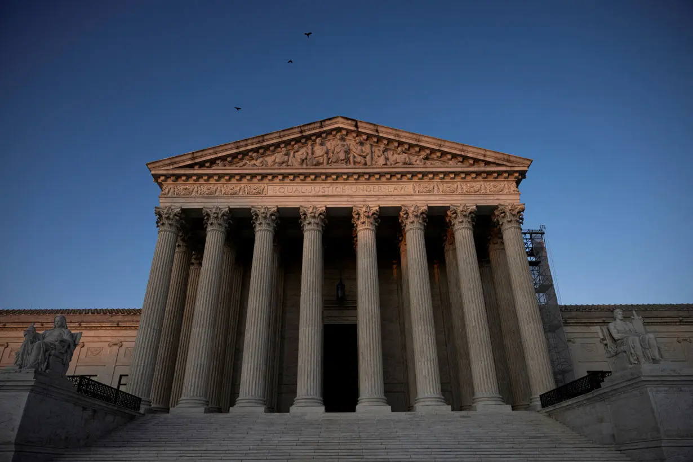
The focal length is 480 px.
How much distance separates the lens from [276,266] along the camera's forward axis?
26.6 m

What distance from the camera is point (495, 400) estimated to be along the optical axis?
66.1ft

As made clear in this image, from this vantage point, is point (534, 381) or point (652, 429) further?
point (534, 381)

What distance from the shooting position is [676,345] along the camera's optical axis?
30.3 metres

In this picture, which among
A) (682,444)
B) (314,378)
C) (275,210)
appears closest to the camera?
(682,444)

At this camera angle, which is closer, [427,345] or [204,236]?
[427,345]

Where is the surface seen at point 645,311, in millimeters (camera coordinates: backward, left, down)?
(-30594, -18865, 5103)

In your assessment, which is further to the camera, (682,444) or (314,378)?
(314,378)

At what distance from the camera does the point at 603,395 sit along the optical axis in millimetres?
14867

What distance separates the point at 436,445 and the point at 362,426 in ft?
10.3

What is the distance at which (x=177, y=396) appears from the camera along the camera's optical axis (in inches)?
901

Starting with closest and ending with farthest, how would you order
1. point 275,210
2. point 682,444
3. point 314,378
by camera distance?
point 682,444 → point 314,378 → point 275,210

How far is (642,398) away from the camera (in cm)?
1327

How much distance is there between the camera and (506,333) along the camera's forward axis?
950 inches

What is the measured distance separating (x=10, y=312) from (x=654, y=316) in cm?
4141

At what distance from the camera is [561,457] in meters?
14.1

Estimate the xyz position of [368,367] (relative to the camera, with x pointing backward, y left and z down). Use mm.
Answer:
(-20547, -919, 5768)

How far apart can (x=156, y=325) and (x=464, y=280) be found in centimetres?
1411

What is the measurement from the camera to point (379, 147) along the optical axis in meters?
25.7

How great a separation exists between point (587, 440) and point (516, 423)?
265cm

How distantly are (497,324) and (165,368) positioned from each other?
16.7 metres

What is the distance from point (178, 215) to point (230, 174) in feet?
10.7

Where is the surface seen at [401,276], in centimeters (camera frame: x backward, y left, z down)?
(-2816, -319, 267)
